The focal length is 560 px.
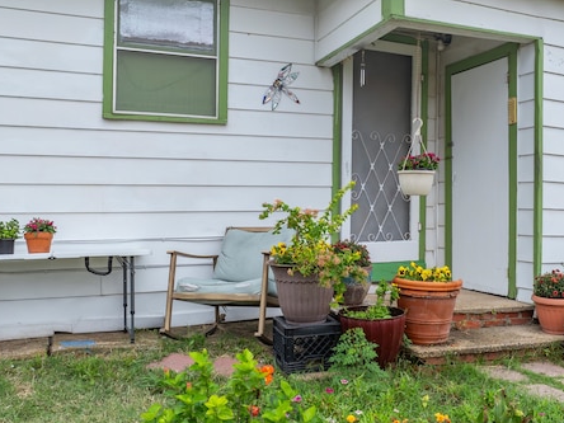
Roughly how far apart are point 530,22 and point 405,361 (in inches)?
104

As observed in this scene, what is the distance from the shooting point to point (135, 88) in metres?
4.21

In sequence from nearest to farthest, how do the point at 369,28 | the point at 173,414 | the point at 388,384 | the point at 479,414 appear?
the point at 173,414, the point at 479,414, the point at 388,384, the point at 369,28

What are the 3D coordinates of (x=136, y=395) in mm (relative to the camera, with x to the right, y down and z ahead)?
(-725, 925, 2879)

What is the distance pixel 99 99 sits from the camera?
4.12 m

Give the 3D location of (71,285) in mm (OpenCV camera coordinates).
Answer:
(-1471, 520, 4091)

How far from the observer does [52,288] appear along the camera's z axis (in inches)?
160

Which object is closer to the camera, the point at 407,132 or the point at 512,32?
the point at 512,32

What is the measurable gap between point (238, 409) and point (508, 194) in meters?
3.10

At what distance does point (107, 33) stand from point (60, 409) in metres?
2.62

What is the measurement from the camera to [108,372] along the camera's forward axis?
3.20 m

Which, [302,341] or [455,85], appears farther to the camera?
[455,85]

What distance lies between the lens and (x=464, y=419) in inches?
93.9

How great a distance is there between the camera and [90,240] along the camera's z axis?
4.11 meters

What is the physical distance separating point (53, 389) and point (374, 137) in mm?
3125

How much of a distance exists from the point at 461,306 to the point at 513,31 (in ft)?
6.67

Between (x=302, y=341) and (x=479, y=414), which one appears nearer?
(x=479, y=414)

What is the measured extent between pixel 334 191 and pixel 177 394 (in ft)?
9.59

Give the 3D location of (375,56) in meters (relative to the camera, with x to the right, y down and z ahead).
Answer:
(0.82, -1.35, 4.86)

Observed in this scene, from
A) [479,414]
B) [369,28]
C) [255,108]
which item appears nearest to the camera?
[479,414]

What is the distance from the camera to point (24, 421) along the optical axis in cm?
259

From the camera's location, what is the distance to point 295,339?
3.16 metres

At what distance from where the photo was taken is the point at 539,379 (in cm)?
311
